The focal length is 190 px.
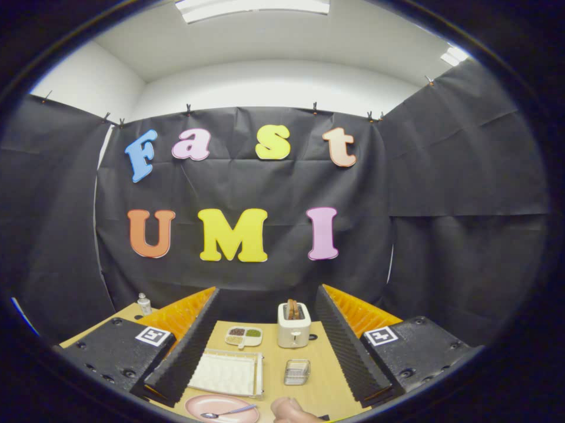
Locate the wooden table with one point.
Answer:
(326, 382)

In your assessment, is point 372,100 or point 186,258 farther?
point 372,100

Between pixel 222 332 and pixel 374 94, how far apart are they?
2122 mm

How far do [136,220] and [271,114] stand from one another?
1.06m

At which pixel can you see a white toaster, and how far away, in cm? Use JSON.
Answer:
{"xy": [294, 329], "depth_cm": 56.5}

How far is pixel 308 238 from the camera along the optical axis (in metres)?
0.95

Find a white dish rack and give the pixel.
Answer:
(232, 372)

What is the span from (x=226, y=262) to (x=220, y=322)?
36.8 cm

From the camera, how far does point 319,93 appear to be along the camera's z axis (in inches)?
43.73

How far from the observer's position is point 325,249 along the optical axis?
0.95m

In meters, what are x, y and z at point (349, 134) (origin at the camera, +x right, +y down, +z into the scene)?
(0.425, -0.548, 1.039)

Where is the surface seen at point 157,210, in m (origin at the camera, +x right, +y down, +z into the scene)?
(-0.664, -0.010, 0.854)

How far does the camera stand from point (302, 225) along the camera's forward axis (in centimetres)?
95.2

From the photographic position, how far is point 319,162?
3.244ft

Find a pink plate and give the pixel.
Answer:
(218, 409)

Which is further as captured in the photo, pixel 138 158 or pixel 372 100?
pixel 372 100

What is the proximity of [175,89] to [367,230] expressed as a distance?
1.84 meters

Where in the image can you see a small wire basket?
(296, 371)

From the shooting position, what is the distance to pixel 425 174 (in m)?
0.70

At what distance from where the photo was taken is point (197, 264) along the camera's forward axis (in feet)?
2.84

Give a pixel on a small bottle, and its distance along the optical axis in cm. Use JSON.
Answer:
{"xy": [144, 304], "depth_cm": 55.1}

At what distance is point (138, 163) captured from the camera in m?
0.85

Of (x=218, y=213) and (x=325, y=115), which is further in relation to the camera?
(x=325, y=115)
